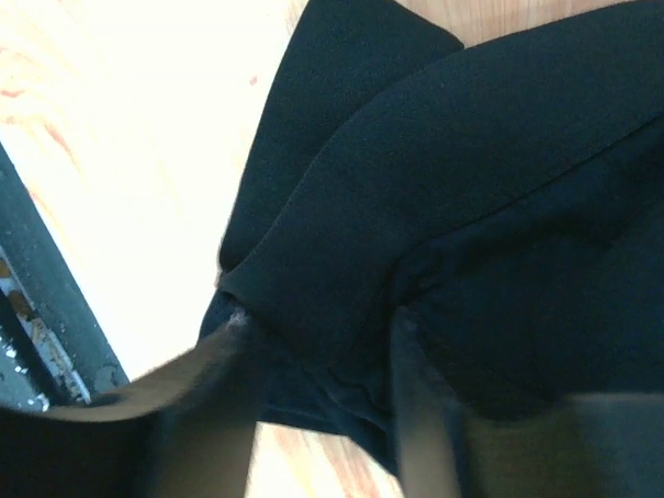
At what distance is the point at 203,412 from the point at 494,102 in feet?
0.324

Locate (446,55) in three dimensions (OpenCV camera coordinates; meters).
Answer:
(0.030, -0.050, 0.121)

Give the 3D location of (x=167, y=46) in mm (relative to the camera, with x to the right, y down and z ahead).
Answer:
(-46, -56, 132)

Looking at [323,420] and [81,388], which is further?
[81,388]

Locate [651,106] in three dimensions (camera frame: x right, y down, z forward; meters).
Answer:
(0.079, -0.035, 0.113)

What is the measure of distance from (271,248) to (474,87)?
0.226 ft

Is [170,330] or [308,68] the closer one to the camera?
[308,68]

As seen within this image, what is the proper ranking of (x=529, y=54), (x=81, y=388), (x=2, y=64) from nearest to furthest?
1. (x=529, y=54)
2. (x=2, y=64)
3. (x=81, y=388)

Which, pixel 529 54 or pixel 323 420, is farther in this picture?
pixel 323 420

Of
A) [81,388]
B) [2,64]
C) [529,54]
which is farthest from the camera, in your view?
[81,388]

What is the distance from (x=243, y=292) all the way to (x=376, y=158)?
5.3 cm

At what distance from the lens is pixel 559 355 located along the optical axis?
0.140 metres

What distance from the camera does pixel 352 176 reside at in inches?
4.98

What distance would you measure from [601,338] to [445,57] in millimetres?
93

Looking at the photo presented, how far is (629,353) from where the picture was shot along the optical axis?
13.5 centimetres

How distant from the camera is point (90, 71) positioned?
0.136 metres

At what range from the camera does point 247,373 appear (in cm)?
9.6

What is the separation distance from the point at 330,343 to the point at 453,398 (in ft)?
0.212

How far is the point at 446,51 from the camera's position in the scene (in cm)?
12.3

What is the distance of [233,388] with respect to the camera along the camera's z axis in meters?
0.085

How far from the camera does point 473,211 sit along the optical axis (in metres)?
0.124

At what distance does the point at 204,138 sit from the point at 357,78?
0.048 m

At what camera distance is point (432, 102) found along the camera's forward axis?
12.0cm
